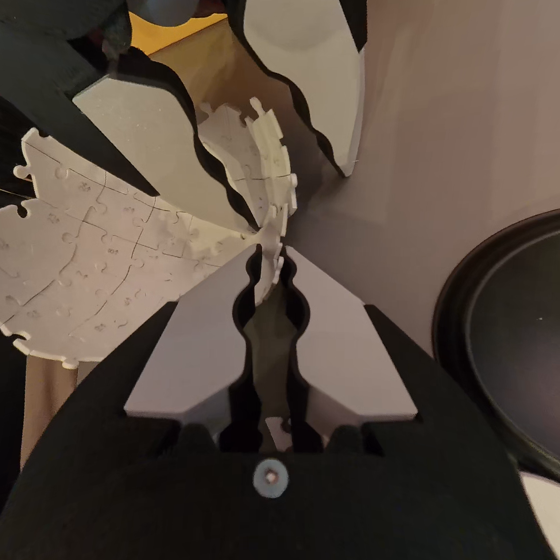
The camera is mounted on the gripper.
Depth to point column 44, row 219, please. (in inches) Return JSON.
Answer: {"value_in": 5.5}
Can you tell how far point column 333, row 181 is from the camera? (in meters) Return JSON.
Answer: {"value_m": 0.151}
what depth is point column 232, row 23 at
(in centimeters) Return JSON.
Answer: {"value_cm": 8.3}
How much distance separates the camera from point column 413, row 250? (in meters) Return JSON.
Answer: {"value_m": 0.126}
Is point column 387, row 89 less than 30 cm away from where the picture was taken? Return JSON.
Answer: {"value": true}
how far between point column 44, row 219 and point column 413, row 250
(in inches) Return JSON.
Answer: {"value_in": 6.8}
